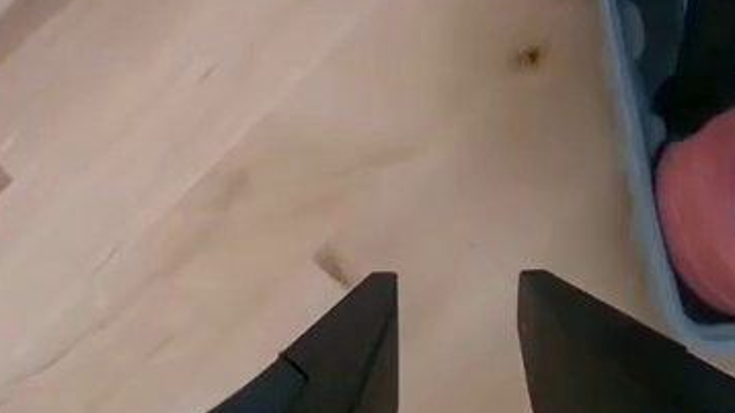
Prompt: Is a leftward sweep from the image centre the one that risks meeting the case at pixel (x=633, y=81)?
Response: No

Prompt: If a curtain were drawn across the photo starting from the left edge, would the case at pixel (x=633, y=81) be hidden before the centre is?
Response: No

